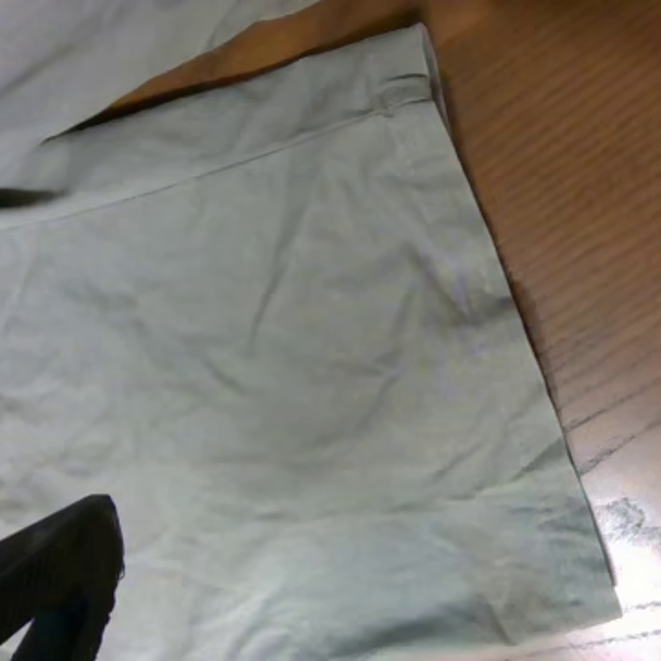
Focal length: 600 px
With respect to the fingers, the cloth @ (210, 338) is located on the left.
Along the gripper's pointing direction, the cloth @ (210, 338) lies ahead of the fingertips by 151 millimeters.
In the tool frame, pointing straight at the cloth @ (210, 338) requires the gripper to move down.
